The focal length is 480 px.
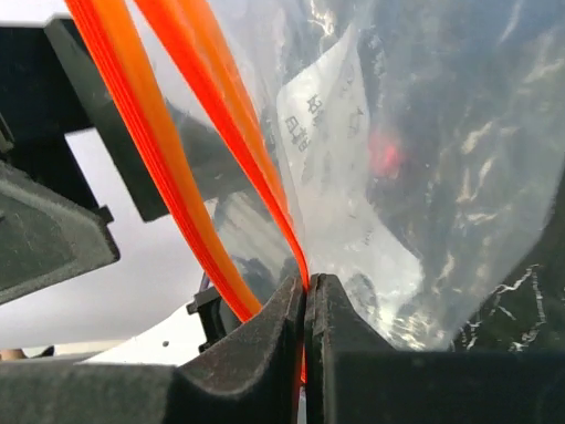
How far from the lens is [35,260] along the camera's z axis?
0.551 feet

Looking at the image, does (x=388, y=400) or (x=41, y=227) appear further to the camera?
(x=41, y=227)

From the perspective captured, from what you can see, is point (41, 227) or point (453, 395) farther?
point (41, 227)

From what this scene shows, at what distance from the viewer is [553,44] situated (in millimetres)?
217

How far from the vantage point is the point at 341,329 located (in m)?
0.095

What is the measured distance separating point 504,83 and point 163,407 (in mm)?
249

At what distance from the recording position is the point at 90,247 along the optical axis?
0.529ft

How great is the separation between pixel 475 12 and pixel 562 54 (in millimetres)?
48

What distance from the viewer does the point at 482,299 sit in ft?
0.882

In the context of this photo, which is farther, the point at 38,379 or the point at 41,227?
the point at 41,227

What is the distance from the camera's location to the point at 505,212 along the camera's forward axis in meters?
0.256

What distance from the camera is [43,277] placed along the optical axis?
6.63 inches

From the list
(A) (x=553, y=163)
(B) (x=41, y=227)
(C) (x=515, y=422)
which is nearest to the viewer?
(C) (x=515, y=422)

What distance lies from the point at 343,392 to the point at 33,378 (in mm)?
23

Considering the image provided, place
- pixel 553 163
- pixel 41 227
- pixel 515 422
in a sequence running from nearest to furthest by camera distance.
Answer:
pixel 515 422 < pixel 41 227 < pixel 553 163

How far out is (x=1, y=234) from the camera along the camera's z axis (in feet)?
0.554

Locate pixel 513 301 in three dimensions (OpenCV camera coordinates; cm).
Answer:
(13.2, 5.1, 26.0)

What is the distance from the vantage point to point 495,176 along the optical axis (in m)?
0.255

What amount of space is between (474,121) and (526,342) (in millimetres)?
130

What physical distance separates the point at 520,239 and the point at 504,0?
0.406ft

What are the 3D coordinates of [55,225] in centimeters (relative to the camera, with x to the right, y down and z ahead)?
(-7.2, 0.4, 16.2)

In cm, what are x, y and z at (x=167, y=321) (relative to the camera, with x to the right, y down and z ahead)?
(-11.3, 10.9, 48.9)

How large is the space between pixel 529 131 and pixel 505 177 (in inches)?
1.09
